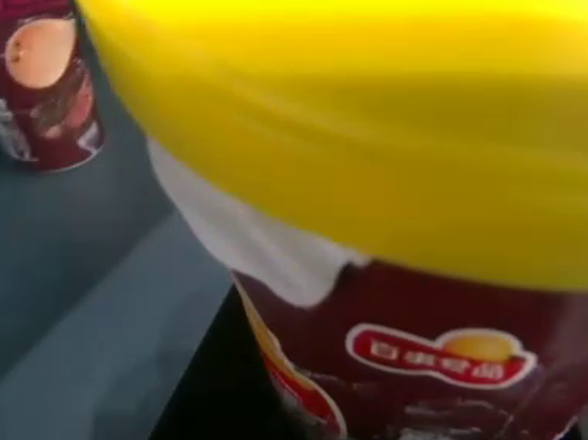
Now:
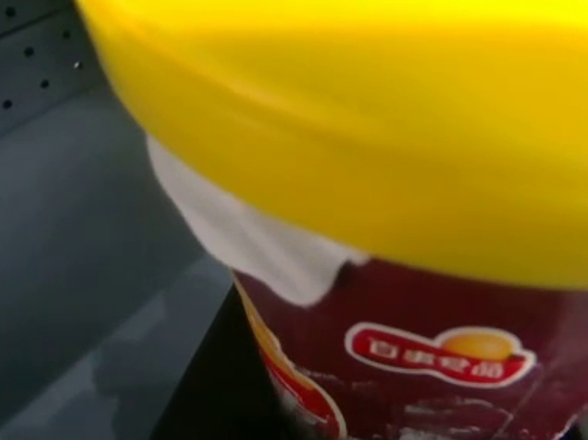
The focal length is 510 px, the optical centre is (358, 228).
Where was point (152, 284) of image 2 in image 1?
[41, 329]
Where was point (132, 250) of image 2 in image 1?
[19, 301]
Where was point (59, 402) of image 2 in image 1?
out of view
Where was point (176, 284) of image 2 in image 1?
[64, 326]
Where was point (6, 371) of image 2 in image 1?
out of view
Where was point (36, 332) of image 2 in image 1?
out of view
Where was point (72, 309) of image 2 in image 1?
out of view
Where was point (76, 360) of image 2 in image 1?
out of view
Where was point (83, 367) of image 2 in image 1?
out of view
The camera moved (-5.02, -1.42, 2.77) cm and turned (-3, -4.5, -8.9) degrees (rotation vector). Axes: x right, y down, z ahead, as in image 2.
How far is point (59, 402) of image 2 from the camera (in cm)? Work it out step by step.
Match in image 1: out of view, so can't triangulate
Estimated depth ≈ 22.2 cm
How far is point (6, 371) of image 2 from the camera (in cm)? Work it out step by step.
Match in image 1: out of view, so can't triangulate
Estimated depth ≈ 22.6 cm
